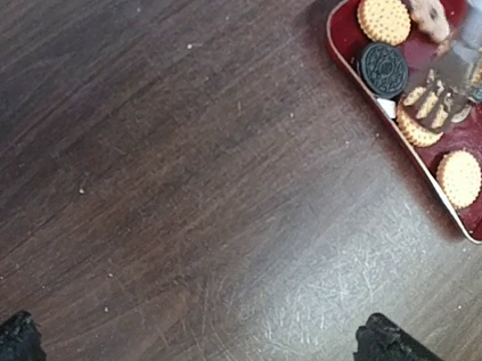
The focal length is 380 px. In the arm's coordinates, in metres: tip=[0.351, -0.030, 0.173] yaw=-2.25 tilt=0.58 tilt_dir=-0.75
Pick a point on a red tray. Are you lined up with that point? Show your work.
Red tray: pixel (480, 221)
Going straight down, the gripper lands at: (187, 256)
Gap right in the image ≈ 0.262 m
Gap up in the image ≈ 0.013 m
Image right, in the arm's axes = (cos(yaw), sin(yaw)) = (cos(-2.25), sin(-2.25)) = (-0.628, -0.778)
Image up, in the arm's axes = (-sin(yaw), cos(yaw)) = (0.778, -0.628)
Move = gap right × image right + gap up × image up = 0.262 × (-0.628, -0.778) + 0.013 × (0.778, -0.628) = (-0.154, -0.212) m
Target = tip + move = (0.351, -0.030) + (-0.154, -0.212) = (0.197, -0.242) m
Length of the move = √((-0.154)² + (-0.212)²) = 0.262 m
Lined up (within 0.02 m)? 0.262 ≥ 0.02, so no
